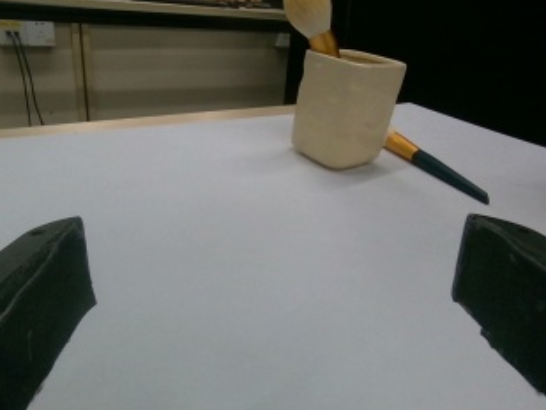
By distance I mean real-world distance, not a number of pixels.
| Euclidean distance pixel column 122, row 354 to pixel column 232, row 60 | 6 ft |
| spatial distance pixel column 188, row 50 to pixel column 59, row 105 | 2 ft |
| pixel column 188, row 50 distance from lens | 5 ft |
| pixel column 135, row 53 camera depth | 5 ft |
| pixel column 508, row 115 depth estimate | 3 ft |
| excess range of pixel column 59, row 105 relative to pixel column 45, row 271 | 4 ft |
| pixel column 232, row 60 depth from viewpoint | 6 ft |
